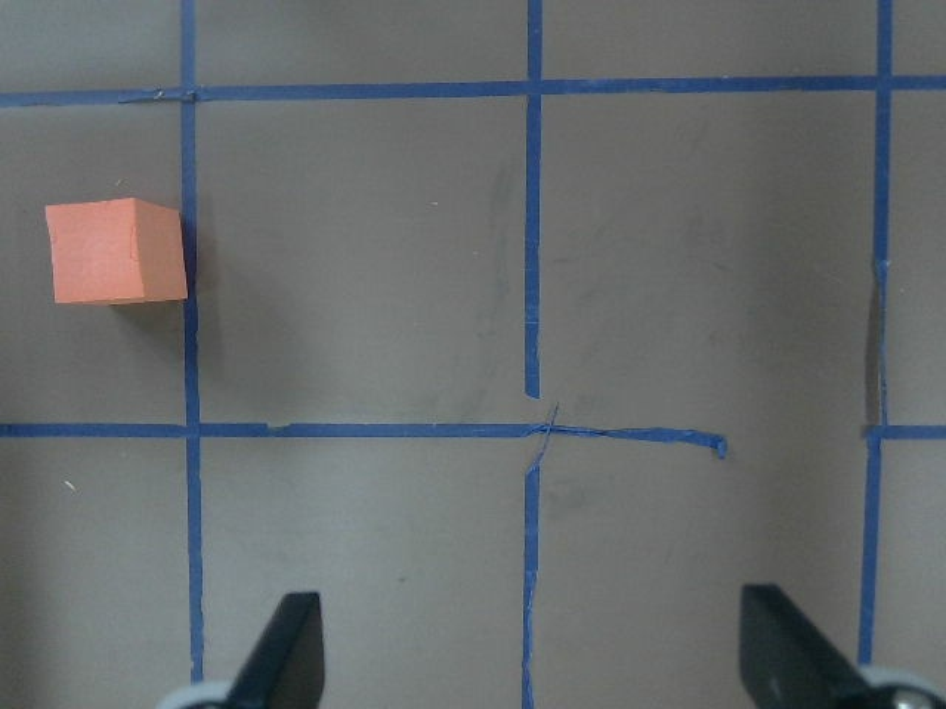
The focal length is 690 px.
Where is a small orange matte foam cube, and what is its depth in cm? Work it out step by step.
Position in the image: (116, 247)
Edge pixels: (111, 201), (121, 302)
Span in the image = √((121 - 111)² + (302 - 201)²) = 101 px
Physical span ≈ 6.4 cm
Depth = focal length × physical span / span in the image = 690 × 6.4 / 101 = 43.7 cm
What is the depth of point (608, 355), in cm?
48.0
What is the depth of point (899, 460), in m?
0.476
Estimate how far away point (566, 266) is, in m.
0.478
